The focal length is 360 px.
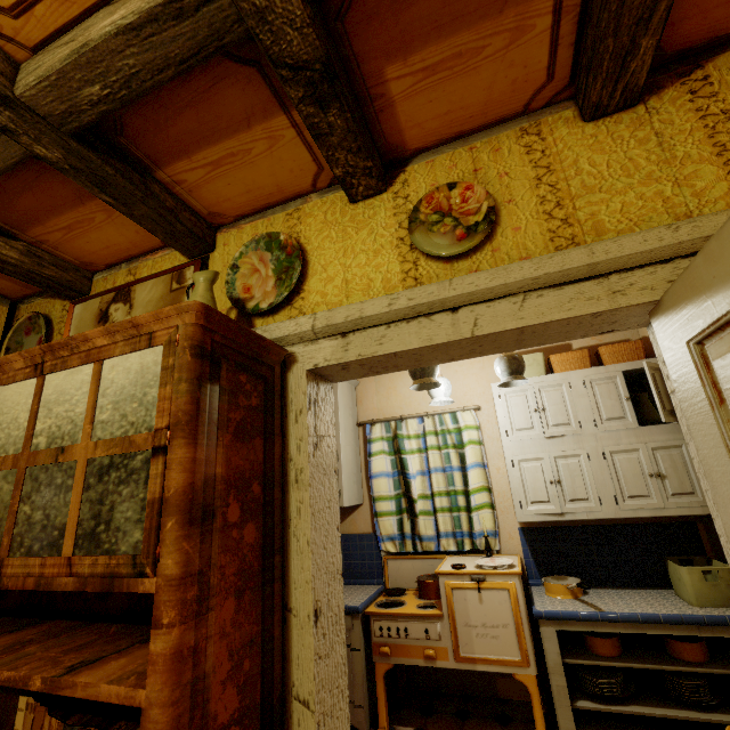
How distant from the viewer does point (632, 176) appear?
1.12 m

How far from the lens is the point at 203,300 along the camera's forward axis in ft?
4.10

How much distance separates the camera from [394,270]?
133cm

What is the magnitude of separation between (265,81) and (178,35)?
28 cm

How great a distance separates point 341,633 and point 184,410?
91 centimetres

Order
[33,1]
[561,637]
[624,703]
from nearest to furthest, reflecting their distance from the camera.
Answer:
[33,1], [624,703], [561,637]

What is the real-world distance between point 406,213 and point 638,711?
10.5 ft

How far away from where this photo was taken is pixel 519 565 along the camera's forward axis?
275 centimetres

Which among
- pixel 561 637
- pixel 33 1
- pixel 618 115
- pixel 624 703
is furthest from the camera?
pixel 561 637

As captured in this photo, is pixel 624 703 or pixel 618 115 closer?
pixel 618 115

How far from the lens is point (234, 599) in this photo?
36.4 inches

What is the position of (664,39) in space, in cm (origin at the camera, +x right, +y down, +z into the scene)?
(91, -99, 111)

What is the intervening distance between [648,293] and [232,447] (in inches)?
47.7

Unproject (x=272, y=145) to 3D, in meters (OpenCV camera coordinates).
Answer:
(-0.34, -0.81, 1.35)

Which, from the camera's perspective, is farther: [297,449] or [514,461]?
[514,461]

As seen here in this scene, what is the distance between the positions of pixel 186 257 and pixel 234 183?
456mm

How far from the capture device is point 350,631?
2.88 m

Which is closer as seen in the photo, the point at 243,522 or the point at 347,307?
the point at 243,522

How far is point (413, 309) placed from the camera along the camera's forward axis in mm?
1196

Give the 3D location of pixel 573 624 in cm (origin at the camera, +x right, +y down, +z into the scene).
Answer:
(139, 173, 243)

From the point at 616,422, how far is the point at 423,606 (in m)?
2.09

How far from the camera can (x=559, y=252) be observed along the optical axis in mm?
1061

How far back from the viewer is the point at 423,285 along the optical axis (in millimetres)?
1188
